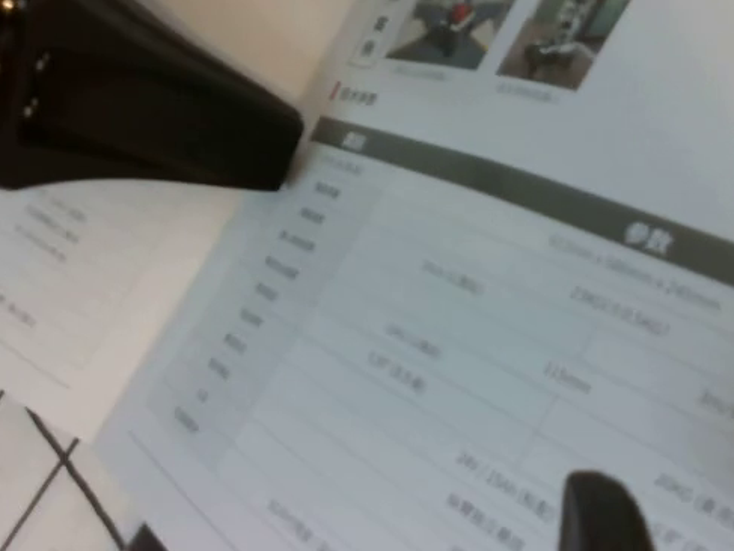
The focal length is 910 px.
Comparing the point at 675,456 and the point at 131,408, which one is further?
the point at 131,408

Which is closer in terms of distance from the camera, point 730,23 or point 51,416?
point 730,23

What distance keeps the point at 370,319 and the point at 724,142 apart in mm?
88

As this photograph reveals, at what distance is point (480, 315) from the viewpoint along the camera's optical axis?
0.20 metres

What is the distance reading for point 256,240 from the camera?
0.834ft

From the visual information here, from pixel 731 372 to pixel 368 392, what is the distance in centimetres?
8.0

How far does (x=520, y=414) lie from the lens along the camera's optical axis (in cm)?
18.8

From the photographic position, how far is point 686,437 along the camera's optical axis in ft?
0.55

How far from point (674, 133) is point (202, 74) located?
0.374ft

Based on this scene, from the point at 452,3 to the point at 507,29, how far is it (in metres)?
0.02

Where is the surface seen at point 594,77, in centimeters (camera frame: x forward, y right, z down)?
(21.0, 5.2, -4.5)

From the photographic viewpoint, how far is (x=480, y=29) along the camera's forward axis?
0.24m

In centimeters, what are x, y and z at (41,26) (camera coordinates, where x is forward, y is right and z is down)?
(20.9, -7.3, -5.6)

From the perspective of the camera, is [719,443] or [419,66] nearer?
[719,443]

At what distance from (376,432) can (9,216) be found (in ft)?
0.55

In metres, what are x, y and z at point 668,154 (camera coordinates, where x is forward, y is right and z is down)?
(0.194, 0.064, -0.026)

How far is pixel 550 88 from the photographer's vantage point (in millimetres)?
215

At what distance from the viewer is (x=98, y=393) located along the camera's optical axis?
0.889 feet

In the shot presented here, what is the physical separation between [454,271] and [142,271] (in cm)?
10.7

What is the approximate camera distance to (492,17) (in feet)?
0.77

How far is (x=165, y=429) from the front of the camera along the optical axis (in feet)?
0.81
